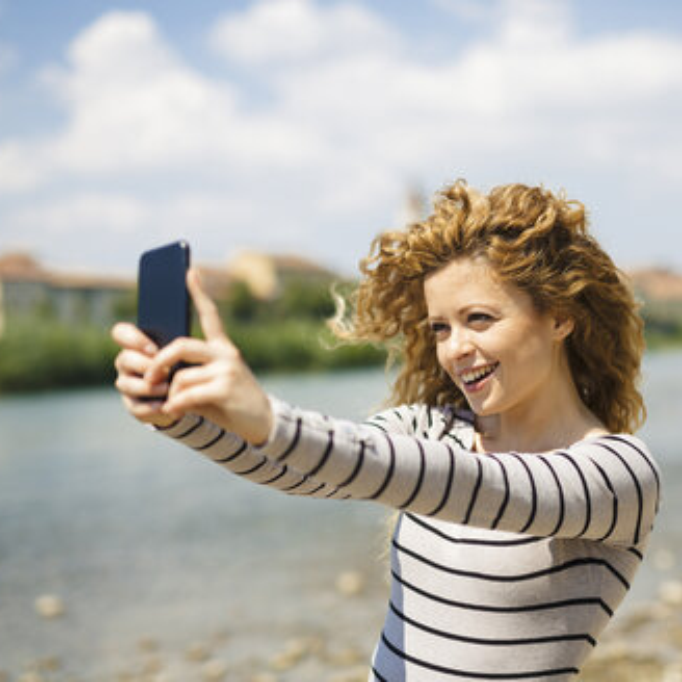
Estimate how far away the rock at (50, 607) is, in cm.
883.6
